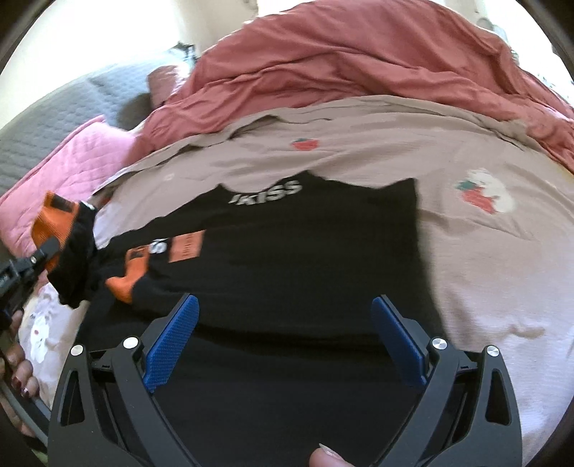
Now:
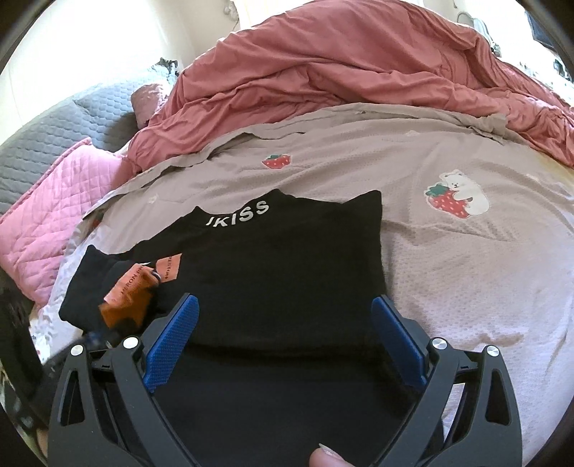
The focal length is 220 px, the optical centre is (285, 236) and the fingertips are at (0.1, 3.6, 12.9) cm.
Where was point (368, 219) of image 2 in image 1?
[403, 206]
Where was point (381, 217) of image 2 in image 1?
[416, 205]
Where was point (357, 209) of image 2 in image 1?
[392, 196]
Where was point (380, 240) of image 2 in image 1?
[416, 228]
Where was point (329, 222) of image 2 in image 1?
[361, 206]
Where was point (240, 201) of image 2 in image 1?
[268, 181]
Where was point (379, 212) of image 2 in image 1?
[415, 200]
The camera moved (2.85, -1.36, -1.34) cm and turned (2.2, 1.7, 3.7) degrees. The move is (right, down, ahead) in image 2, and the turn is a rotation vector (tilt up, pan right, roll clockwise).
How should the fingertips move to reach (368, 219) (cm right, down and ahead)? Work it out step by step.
Same point in image 1: (403, 206)
Lens distortion: too large to triangulate
Estimated depth ≈ 20.8 cm
Right of the camera ≈ 8.3 cm
Down from the camera ≈ -1.7 cm
From the fingertips = (right, down, depth) - fingertips = (8.3, -1.7, 20.8) - (0.1, 3.6, 12.9) = (8.2, -5.3, 7.9) cm
Between the fingers? no
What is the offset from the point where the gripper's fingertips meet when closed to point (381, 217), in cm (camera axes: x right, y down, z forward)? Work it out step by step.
Same point in image 1: (416, 205)
Lens distortion: too large to triangulate
Estimated depth ≈ 20.6 cm
Right of the camera ≈ 9.6 cm
Down from the camera ≈ -1.9 cm
From the fingertips = (right, down, depth) - fingertips = (9.6, -1.9, 20.6) - (0.1, 3.6, 12.9) = (9.5, -5.5, 7.7) cm
Between the fingers? no
